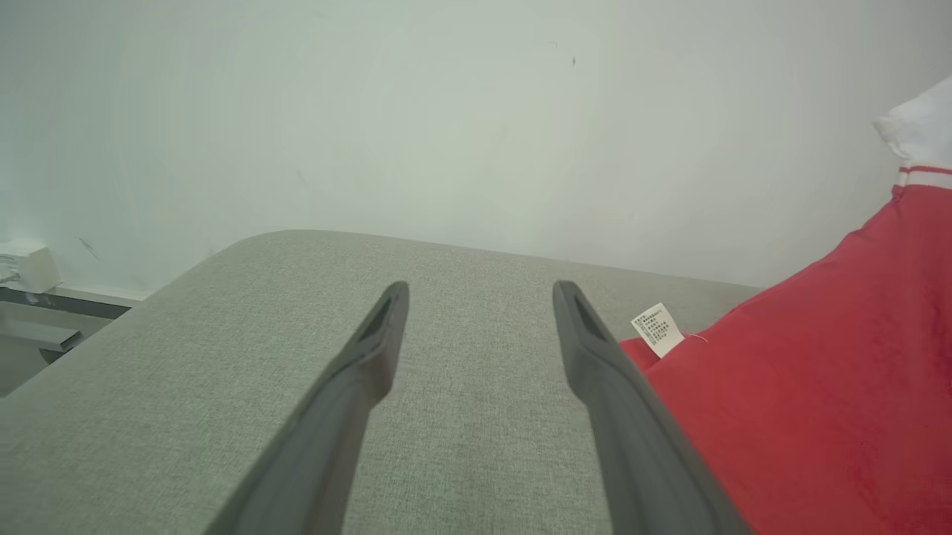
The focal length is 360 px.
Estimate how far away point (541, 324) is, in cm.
31.9
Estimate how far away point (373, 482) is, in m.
0.190
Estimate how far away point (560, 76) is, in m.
0.516
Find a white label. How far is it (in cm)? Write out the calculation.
Position in the image: (656, 325)
Edge pixels: (645, 311), (672, 348)
Span in pixels = sqrt((672 - 645)^2 + (348 - 311)^2) = 46 px
Actual span: about 3.3 cm
Distance from the camera = focal length * actual span / span in pixels = 360 * 3.3 / 46 = 25.8 cm
